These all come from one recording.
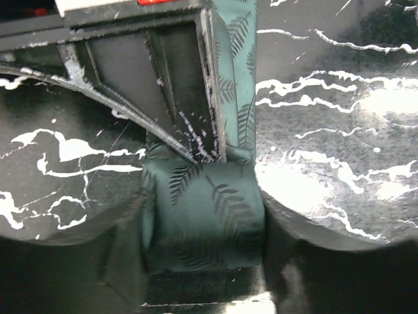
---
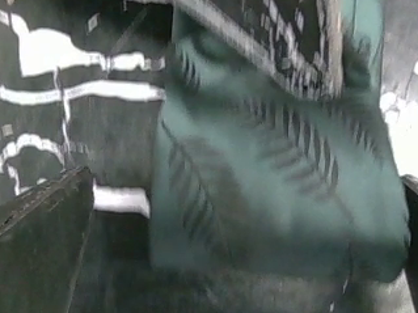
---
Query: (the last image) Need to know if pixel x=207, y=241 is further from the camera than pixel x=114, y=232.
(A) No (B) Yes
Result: A
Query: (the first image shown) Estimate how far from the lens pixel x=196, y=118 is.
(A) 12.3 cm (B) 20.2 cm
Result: A
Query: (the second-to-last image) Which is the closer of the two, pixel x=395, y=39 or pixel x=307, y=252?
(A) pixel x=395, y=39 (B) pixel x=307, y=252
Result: B
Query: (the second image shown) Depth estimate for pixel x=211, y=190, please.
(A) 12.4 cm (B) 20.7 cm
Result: A
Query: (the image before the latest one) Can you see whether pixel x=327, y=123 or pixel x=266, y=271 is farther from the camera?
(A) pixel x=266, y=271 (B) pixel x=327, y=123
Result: B
